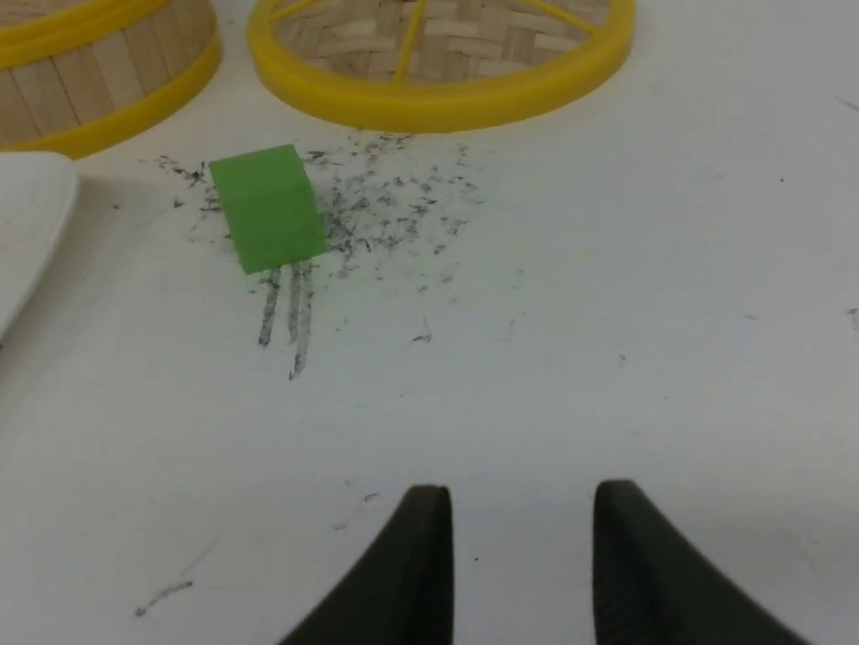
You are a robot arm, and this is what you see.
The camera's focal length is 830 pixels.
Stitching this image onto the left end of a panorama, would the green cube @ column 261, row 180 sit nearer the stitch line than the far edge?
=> no
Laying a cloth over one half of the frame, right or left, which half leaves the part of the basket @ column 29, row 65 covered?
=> left
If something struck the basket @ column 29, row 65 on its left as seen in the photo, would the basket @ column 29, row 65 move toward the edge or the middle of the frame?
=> the middle
